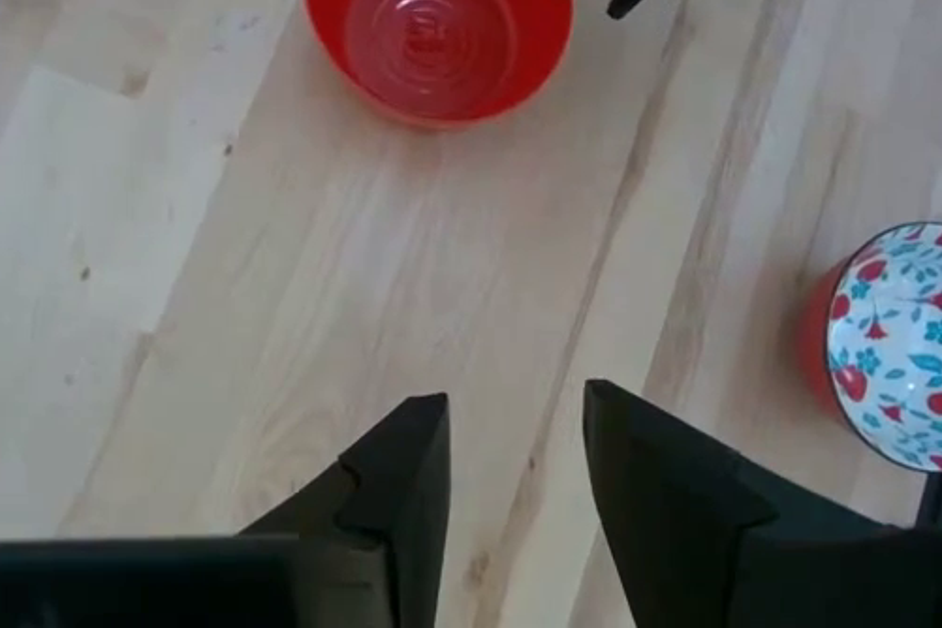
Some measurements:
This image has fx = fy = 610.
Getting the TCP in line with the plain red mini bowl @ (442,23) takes 2 cm left and 8 cm up.
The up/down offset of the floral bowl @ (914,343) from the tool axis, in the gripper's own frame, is 8 cm down.
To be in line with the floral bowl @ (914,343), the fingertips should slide 24 cm right.
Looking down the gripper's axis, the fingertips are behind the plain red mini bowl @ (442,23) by 24 cm.
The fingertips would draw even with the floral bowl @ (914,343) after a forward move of 21 cm.
